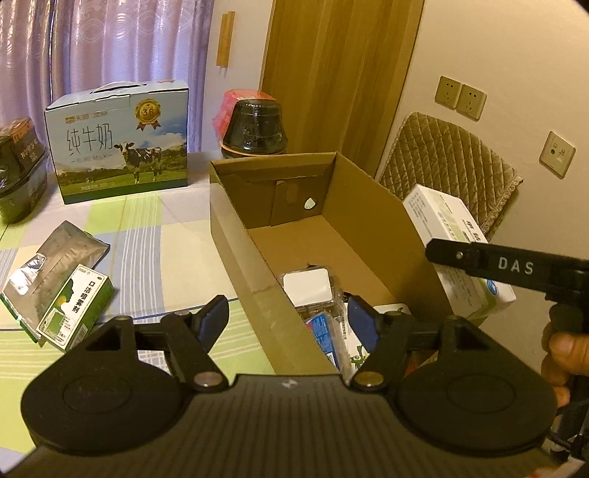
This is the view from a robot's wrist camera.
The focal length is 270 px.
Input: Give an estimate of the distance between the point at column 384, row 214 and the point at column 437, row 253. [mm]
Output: 198 mm
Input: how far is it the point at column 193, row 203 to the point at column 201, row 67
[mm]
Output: 1039 mm
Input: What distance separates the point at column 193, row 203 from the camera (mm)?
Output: 482 mm
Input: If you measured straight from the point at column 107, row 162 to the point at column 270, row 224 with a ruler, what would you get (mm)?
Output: 325 mm
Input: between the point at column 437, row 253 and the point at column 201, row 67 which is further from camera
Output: the point at column 201, row 67
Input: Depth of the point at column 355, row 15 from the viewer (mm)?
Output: 562 mm
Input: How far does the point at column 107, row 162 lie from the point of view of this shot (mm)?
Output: 410 mm
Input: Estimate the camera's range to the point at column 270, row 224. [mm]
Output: 462 mm
